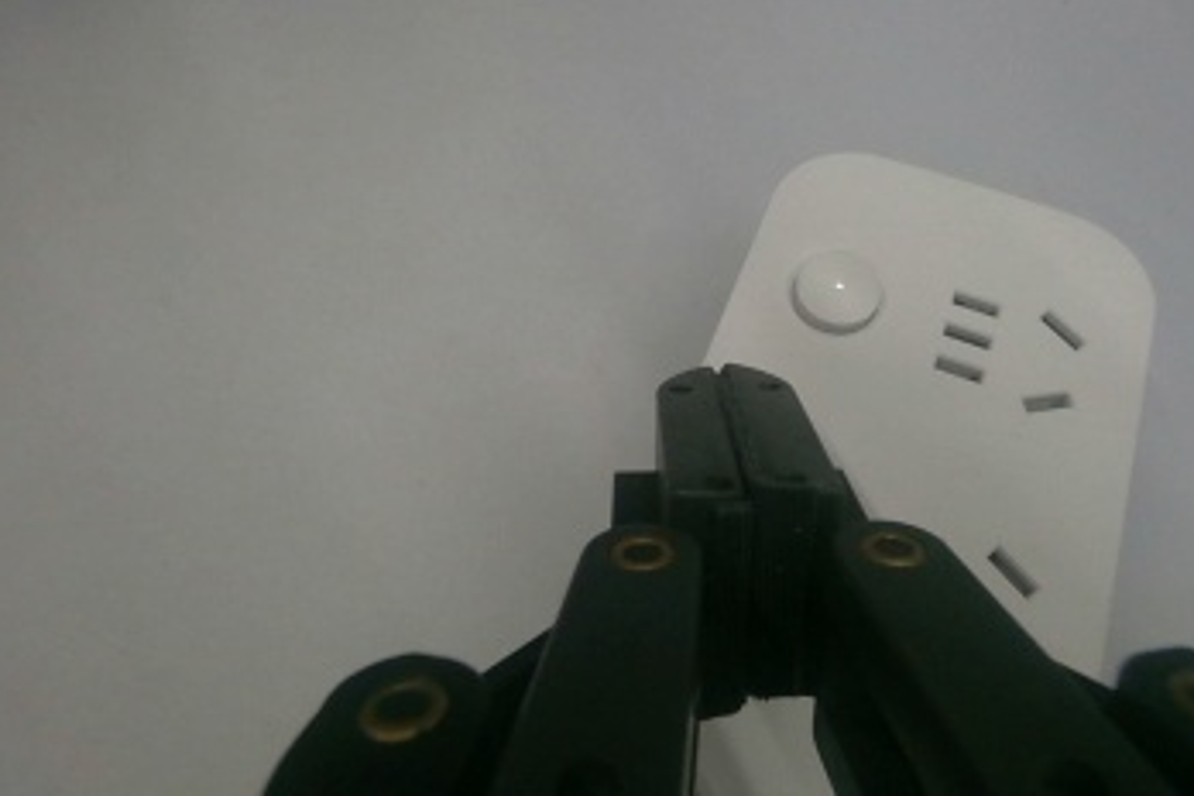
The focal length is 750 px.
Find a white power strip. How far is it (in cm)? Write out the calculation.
Position in the image: (972, 399)
Edges: (772, 203), (1126, 480)
Size in the image = √((1126 − 772)² + (480 − 203)²) = 449 px
Actual size ≈ 7.5 cm
Depth = focal length × actual size ÷ size in the image = 750 × 7.5 ÷ 449 = 12.5 cm
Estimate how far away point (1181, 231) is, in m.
0.171
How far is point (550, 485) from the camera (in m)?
0.148
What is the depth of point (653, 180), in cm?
17.7
